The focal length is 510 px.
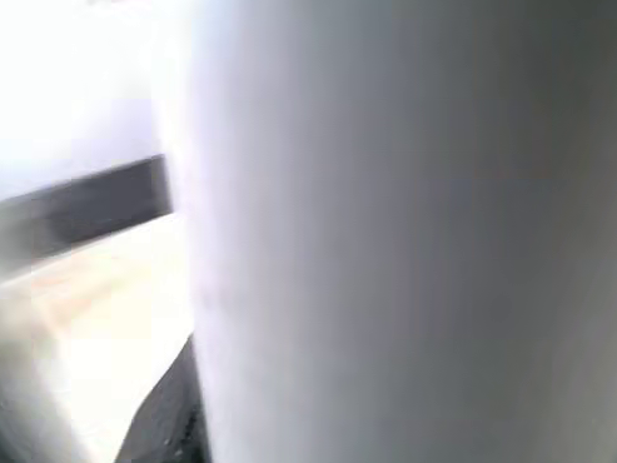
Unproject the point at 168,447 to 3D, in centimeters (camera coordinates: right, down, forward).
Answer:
(-1.8, 2.7, 6.4)

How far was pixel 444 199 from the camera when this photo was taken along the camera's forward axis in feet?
0.16

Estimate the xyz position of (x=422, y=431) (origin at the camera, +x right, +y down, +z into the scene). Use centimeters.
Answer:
(1.3, 2.3, 5.8)

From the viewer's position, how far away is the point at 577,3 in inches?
1.64

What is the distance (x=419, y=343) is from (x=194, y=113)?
0.03 meters

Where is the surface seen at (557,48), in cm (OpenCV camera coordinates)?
(2.1, -1.6, 4.3)

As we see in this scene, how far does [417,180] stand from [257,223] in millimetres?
17

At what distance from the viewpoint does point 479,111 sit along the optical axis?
0.147 feet

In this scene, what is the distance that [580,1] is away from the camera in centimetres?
4.2

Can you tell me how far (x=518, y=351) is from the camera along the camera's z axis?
5.4cm

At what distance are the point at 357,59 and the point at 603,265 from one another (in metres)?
0.03

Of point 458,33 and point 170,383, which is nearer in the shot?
point 458,33

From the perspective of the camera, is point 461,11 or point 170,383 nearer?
point 461,11

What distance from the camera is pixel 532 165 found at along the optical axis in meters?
0.05

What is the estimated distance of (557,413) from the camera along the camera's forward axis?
5.8 cm

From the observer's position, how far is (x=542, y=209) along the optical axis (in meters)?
0.05

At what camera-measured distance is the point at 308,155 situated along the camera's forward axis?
0.05 meters
